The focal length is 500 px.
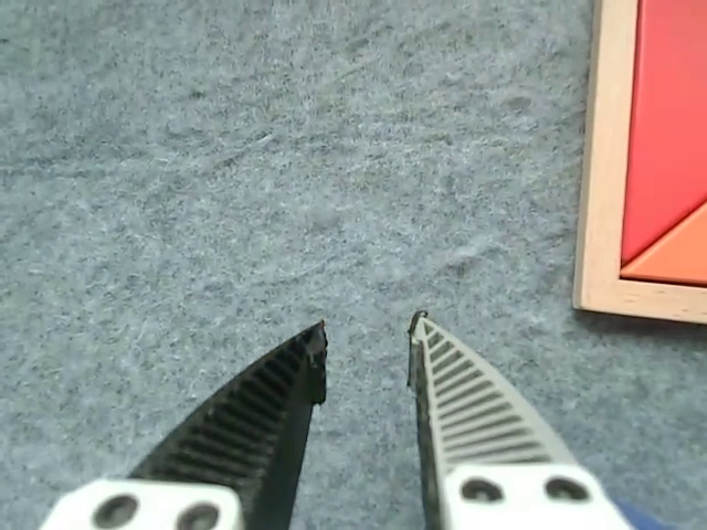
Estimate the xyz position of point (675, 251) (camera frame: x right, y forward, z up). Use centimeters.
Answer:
(8.9, 13.8, 0.4)

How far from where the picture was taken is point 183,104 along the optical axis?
17.1 centimetres

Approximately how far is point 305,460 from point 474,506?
0.303 ft

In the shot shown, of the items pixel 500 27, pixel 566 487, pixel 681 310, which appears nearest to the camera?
pixel 566 487

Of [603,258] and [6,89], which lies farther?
[6,89]

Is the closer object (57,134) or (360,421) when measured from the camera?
(360,421)

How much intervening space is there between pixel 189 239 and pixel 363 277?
6.0 cm

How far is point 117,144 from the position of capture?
17.3 cm

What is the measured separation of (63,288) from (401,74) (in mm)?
134

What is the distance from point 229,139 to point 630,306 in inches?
5.24

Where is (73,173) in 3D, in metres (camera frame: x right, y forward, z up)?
(-0.097, 0.174, 0.032)

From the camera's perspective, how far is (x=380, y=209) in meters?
0.159

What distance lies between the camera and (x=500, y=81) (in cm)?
15.8

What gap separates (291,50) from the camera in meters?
0.168

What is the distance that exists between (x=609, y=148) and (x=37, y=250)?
18.7 cm

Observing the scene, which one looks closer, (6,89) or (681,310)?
(681,310)

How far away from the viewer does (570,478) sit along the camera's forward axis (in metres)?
0.076

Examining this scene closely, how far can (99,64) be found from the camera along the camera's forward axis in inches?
6.98

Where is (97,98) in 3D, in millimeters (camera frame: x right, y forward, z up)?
(-90, 176, 58)

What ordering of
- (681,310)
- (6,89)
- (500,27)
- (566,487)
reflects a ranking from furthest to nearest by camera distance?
(6,89) → (500,27) → (681,310) → (566,487)

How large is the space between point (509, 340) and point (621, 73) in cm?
8.4

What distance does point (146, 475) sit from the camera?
3.12 inches

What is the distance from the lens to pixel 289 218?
0.162m
